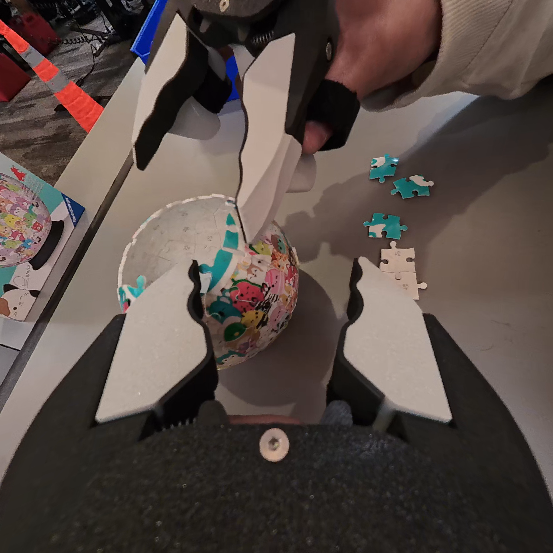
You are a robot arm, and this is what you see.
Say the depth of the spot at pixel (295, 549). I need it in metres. 0.037 m
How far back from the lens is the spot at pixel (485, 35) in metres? 0.151 m
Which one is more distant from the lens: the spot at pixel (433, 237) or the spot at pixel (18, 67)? the spot at pixel (18, 67)
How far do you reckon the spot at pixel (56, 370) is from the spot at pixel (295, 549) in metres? 0.370 m
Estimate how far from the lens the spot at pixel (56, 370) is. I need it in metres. 0.291 m
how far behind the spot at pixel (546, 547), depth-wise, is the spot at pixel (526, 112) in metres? 0.206 m
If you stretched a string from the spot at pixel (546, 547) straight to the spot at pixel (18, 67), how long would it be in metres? 4.858 m
